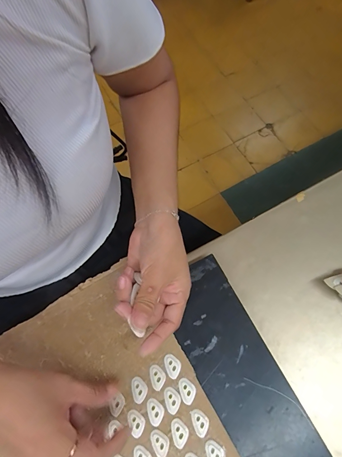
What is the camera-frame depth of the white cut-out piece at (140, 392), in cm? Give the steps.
Edge pixels: (136, 376), (140, 404)
True size parallel to the image plane ≈ 3.0 cm
Size in the image = √((140 - 136)² + (404 - 376)²) = 28 px
Focal length ≈ 280 px
Distance = focal length · true size / size in the image = 280 · 3.0 / 28 = 30.0 cm
